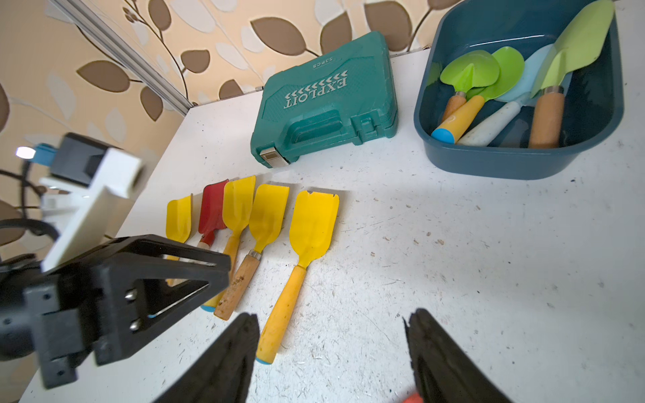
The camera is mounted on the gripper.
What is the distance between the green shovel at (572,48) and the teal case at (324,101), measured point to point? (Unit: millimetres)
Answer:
Close to 281 millimetres.
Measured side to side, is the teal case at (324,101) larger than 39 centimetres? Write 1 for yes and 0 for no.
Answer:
0
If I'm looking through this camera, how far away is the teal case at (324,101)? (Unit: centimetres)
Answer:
I'd estimate 35.2 centimetres.
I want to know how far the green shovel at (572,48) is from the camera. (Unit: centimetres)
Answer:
22.8 centimetres from the camera.
